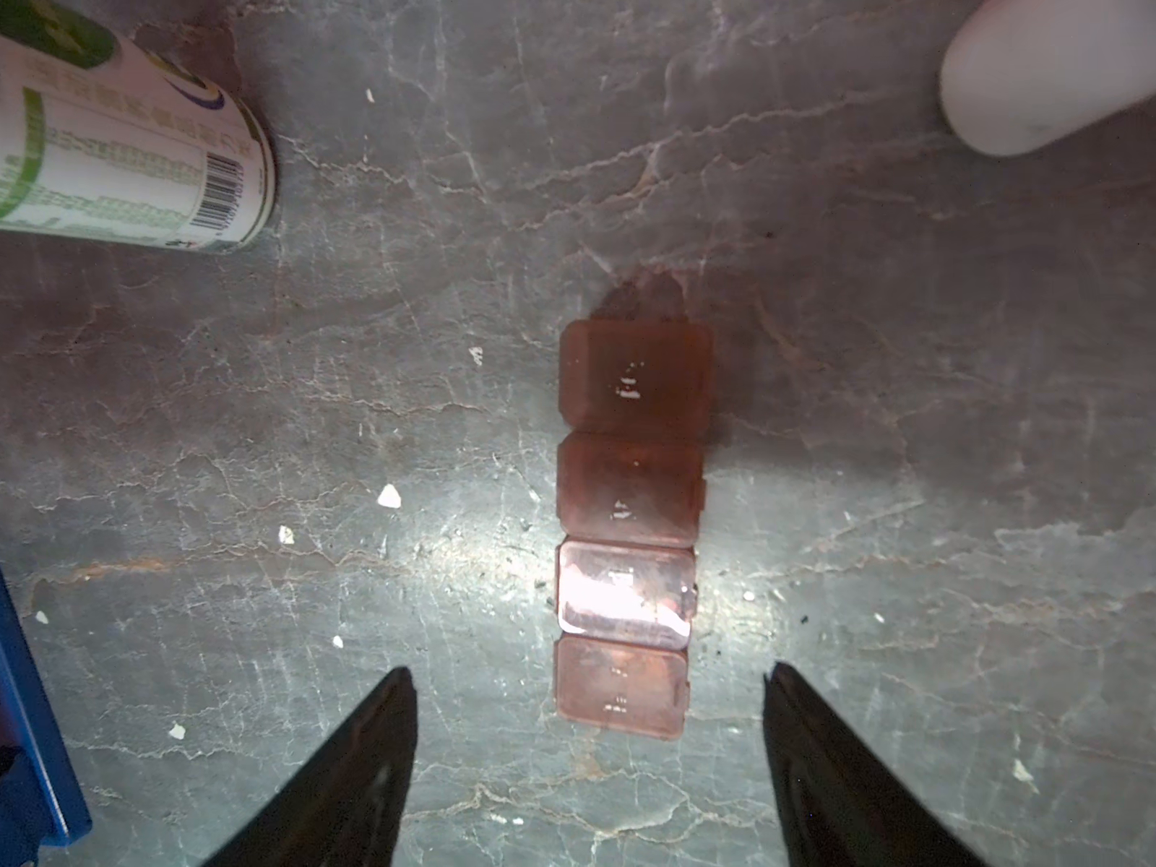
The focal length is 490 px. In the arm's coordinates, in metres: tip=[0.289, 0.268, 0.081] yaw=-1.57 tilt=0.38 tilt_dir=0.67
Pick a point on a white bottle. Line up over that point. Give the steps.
White bottle: pixel (60, 134)
Going straight down, the gripper lands at: (617, 583)
Gap right in the picture ≈ -0.113 m
Gap up in the picture ≈ 0.104 m
Picture right, in the arm's axes = (cos(yaw), sin(yaw)) = (cos(-1.57), sin(-1.57)) = (0.001, -1.000)
Picture up, in the arm's axes = (-sin(yaw), cos(yaw)) = (1.000, 0.001)
Move = gap right · picture right + gap up · picture up = -0.113 · (0.001, -1.000) + 0.104 · (1.000, 0.001) = (0.104, 0.113) m
New position = tip + move = (0.289, 0.268) + (0.104, 0.113) = (0.393, 0.381) m
Distance to move = √(0.104² + 0.113²) = 0.154 m
Lined up before the move (within 0.02 m)? 0.154 ≥ 0.02, so no
